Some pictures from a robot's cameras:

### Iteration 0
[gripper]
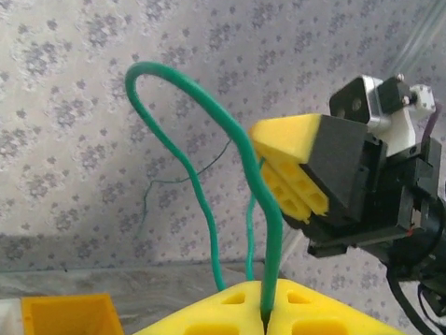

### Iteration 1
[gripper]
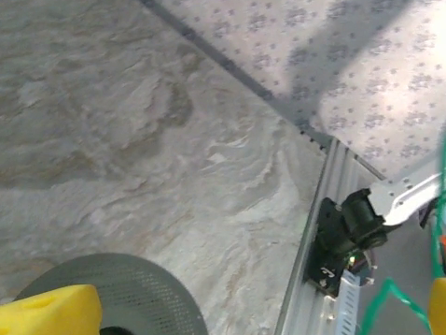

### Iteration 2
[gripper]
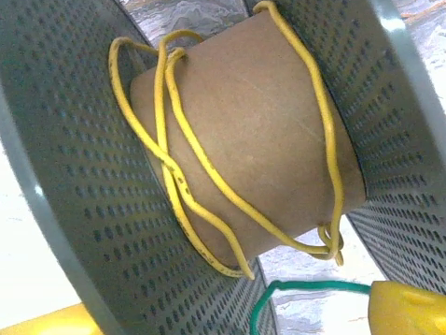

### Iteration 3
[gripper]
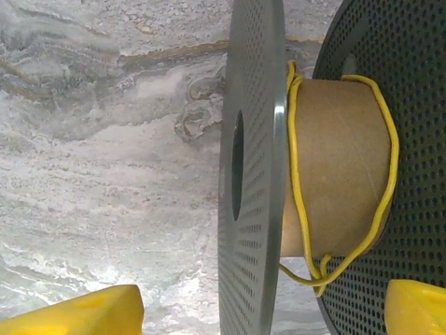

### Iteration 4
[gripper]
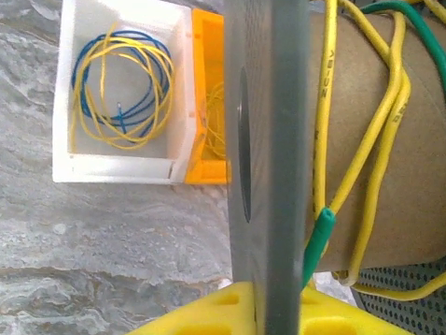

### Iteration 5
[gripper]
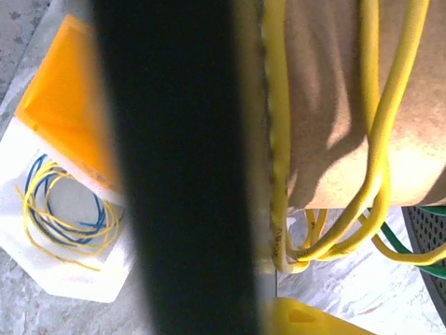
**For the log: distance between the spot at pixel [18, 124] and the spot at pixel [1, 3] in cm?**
21.3 cm.

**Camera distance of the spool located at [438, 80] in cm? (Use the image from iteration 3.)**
12.3 cm.

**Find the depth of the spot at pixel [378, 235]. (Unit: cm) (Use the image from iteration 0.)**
19.4 cm.

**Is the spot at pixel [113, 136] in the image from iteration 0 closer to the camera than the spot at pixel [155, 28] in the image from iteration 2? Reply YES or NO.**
NO.

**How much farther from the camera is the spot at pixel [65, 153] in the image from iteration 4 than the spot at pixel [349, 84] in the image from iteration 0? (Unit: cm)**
5.6 cm.

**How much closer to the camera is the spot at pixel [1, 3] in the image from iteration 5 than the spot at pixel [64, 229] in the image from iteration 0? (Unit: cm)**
17.9 cm.

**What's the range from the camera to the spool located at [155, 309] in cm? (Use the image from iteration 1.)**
38.5 cm.

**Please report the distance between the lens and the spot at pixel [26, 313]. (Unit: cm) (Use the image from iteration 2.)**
30.4 cm.

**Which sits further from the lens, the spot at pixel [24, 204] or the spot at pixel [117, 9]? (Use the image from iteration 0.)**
The spot at pixel [24, 204].

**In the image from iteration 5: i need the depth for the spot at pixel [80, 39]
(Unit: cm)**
40.1 cm.

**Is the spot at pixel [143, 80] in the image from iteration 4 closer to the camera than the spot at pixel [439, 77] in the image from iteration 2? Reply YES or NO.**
NO.

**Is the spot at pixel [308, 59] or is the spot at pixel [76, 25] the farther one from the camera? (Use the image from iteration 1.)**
The spot at pixel [308, 59].

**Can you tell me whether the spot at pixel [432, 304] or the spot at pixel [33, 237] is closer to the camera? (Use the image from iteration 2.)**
The spot at pixel [432, 304].

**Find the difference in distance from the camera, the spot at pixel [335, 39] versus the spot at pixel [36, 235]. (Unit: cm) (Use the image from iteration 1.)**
31.4 cm.

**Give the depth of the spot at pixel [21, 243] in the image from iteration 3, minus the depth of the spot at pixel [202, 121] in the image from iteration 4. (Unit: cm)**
-7.1 cm.

